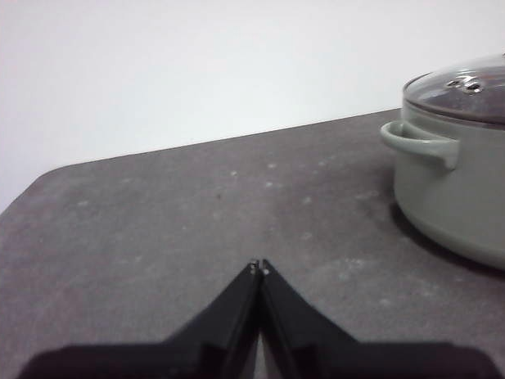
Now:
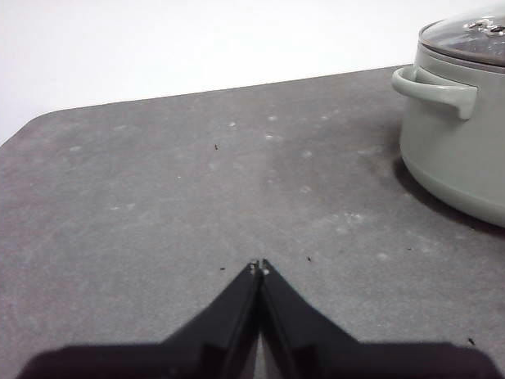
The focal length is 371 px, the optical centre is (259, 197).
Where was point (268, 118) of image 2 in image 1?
[268, 165]
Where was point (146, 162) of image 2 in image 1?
[152, 214]
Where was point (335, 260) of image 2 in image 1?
[338, 307]
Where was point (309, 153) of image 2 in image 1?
[309, 199]
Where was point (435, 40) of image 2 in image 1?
[419, 96]
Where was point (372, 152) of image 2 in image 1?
[369, 197]
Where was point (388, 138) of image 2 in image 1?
[383, 182]
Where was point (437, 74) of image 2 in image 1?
[421, 127]
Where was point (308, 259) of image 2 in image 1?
hidden
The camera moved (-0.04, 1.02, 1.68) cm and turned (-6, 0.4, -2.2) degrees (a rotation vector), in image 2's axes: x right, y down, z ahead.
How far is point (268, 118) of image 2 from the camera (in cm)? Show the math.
In image 1: (268, 165)
Lens distortion: small
Corrected for the turn = (268, 165) rotated by (6, -0.4, 2.2) degrees = (268, 126)
Parallax in y = 126 − 118 = 8 px, too small to triangulate
Depth by eye ≈ 58.3 cm
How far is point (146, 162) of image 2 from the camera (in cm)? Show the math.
In image 1: (152, 214)
Lens distortion: small
Corrected for the turn = (152, 214) rotated by (6, -0.4, 2.2) degrees = (149, 171)
Parallax in y = 171 − 162 = 9 px, too small to triangulate
Depth by eye ≈ 49.0 cm
